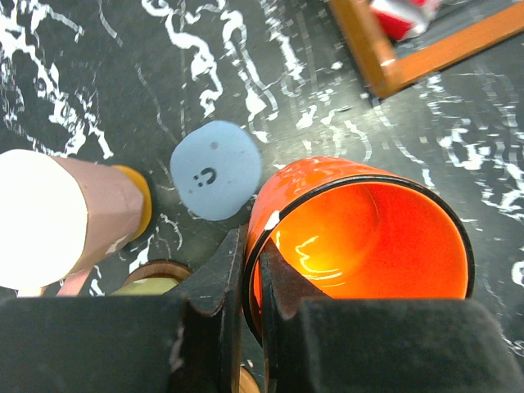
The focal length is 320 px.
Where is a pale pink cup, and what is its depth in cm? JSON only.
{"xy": [65, 217], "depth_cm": 18.5}
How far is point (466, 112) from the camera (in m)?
0.279
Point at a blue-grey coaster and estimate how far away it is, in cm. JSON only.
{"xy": [215, 169], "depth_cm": 29.3}
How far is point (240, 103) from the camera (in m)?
0.291
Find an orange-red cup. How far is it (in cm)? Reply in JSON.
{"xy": [360, 237], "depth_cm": 18.6}
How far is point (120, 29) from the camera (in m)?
0.294
